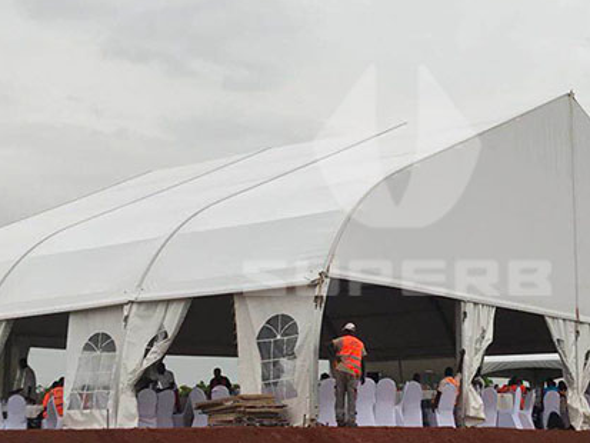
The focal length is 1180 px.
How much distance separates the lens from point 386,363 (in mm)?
29758

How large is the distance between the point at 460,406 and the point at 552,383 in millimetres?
3692

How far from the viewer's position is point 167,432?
1276 centimetres

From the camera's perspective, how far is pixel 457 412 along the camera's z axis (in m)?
17.8

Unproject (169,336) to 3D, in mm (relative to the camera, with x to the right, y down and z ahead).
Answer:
(-1878, 1729, 18051)

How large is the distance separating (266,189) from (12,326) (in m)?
5.85

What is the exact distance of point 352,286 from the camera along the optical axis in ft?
67.9

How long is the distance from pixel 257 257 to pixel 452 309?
34.0 ft

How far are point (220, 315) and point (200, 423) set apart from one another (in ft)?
24.7

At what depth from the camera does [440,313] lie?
87.2ft

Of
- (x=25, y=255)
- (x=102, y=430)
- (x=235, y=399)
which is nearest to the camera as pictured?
(x=102, y=430)

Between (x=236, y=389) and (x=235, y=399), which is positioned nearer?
(x=235, y=399)

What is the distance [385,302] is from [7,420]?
8.93 m

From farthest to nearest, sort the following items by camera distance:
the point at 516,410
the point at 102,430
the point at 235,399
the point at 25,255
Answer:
1. the point at 25,255
2. the point at 516,410
3. the point at 235,399
4. the point at 102,430

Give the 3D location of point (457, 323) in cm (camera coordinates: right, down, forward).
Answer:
(254, 160, 1832)

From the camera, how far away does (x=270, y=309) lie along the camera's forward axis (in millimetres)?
16565

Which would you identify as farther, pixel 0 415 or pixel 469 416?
pixel 0 415

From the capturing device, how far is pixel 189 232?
18746 millimetres

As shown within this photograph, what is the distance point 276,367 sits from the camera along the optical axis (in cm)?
1622

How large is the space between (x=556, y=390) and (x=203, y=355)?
40.3 ft

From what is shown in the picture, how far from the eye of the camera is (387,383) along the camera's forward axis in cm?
1654

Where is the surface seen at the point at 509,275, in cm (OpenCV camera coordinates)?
(347, 88, 1892)
